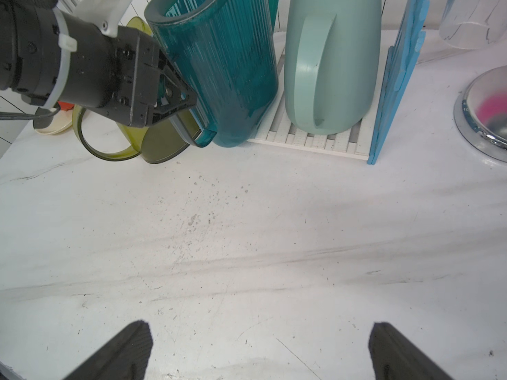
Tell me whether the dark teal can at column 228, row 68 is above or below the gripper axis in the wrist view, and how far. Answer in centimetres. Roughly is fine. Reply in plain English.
Looks like 10 centimetres up.

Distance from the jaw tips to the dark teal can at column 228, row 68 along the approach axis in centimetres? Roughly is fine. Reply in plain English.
I'd say 27 centimetres.

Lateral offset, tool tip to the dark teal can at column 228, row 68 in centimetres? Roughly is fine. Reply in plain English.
5 centimetres left or so.

